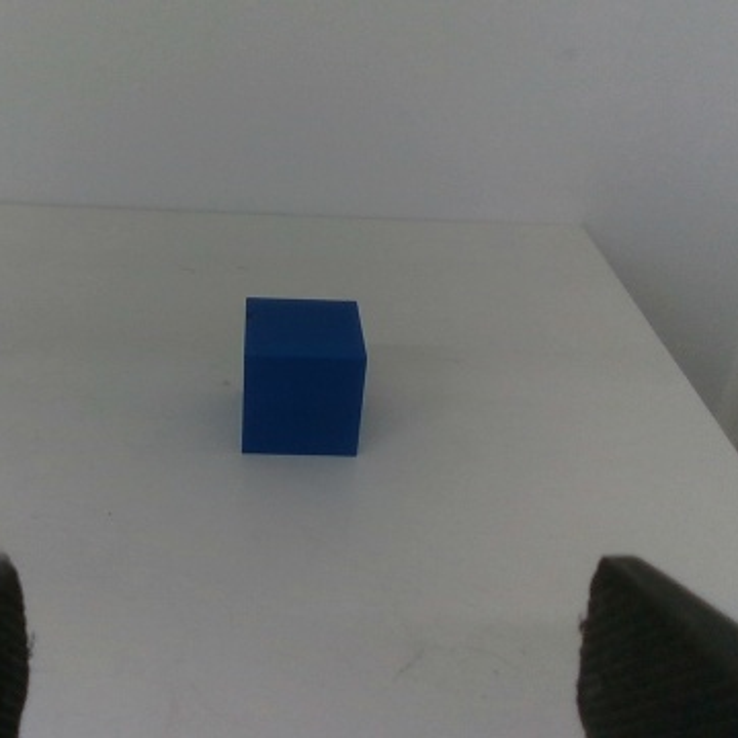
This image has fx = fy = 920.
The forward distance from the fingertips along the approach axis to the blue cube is 25.6 cm.
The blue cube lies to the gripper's right.
